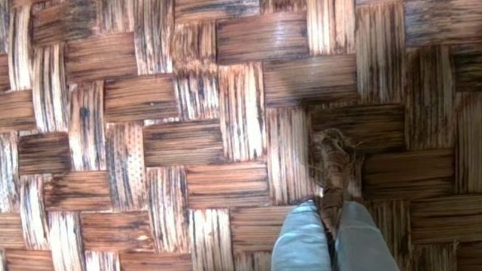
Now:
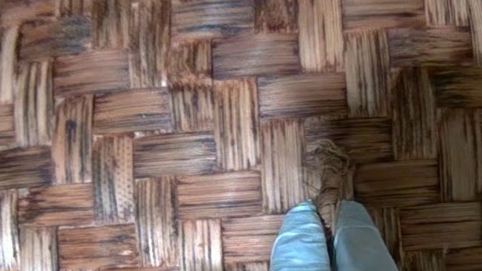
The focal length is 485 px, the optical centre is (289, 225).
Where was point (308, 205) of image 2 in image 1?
moved
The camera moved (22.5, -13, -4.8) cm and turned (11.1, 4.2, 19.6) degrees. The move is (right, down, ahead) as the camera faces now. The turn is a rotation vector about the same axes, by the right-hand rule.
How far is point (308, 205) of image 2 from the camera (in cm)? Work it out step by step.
In image 1: it moved, so can't triangulate
Depth by eye: about 14.3 cm
